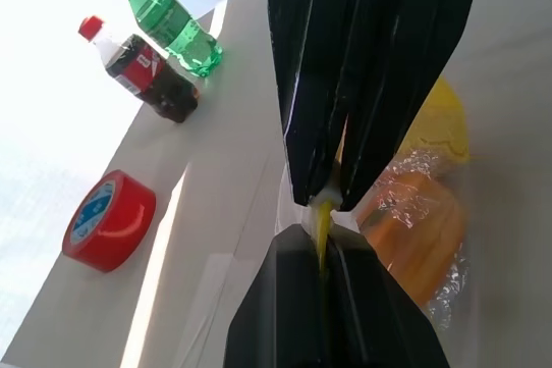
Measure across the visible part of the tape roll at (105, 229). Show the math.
Actual size ≈ 10.8 cm
Edge pixels: (85, 263), (136, 180)
Apparent size = sqrt((136 - 85)^2 + (263 - 180)^2) = 97 px
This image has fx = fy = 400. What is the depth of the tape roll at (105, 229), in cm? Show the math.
Distance from the camera = focal length * actual size / apparent size = 400 * 10.8 / 97 = 44.5 cm
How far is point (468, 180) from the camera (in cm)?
20.6
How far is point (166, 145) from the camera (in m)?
0.54
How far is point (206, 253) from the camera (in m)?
0.34
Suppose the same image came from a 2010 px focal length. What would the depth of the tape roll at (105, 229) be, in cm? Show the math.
Distance from the camera = focal length * actual size / apparent size = 2010 * 10.8 / 97 = 223.8 cm
